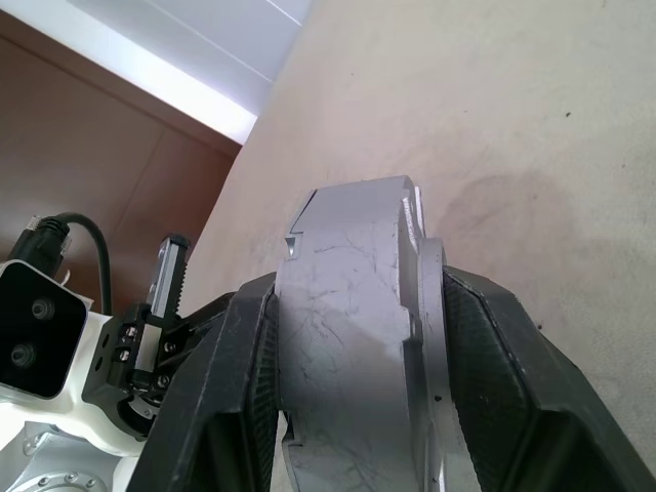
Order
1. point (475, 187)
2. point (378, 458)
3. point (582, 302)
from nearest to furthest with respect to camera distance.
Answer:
point (378, 458), point (582, 302), point (475, 187)

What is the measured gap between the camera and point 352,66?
426 mm

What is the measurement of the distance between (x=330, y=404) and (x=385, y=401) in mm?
11

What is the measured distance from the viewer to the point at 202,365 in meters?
0.066

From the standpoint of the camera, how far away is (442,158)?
0.221 meters

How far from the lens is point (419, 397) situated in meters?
0.078

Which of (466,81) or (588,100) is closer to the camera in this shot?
(588,100)

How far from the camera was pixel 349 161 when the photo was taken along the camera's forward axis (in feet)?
1.090

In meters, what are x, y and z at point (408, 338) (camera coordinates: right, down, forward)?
(0.016, 0.017, 0.074)

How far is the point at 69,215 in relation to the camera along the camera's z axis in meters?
0.193

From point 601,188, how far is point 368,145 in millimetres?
195

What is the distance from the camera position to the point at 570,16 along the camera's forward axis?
0.592ft

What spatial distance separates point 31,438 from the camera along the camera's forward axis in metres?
0.207

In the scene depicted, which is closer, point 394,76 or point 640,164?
point 640,164

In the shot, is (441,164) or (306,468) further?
(441,164)

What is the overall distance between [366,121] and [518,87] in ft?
0.515

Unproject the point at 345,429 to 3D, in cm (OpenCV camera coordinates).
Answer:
(0.4, 3.5, 7.6)

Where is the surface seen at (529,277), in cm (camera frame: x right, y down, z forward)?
(7.5, 1.1, 14.7)

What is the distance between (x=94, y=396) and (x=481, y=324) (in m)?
0.165

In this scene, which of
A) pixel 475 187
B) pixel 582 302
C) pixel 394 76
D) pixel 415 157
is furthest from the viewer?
pixel 394 76

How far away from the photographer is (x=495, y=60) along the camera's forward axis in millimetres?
215

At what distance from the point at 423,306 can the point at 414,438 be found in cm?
2.6
